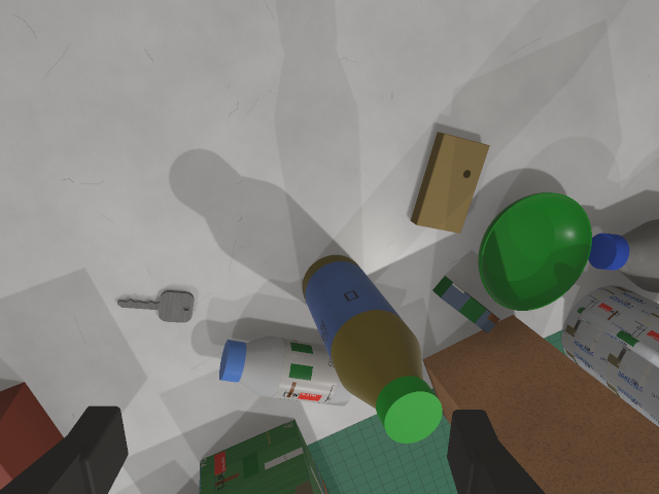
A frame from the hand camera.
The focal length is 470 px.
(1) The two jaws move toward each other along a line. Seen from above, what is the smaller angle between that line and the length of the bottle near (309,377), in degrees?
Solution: approx. 17 deg
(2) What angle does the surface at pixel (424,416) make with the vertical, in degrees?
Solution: approx. 90 deg
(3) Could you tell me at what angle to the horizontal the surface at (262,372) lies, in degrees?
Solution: approx. 31 deg
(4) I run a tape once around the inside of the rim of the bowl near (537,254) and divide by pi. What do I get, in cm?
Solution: approx. 9.9 cm
